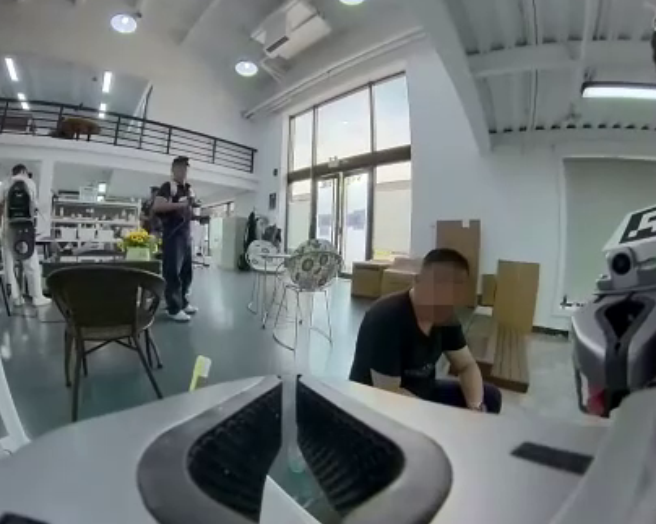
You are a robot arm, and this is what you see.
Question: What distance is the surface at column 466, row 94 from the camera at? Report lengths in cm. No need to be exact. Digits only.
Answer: 202

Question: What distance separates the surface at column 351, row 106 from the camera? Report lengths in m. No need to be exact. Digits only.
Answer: 4.84

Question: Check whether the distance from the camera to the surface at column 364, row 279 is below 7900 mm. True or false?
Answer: true

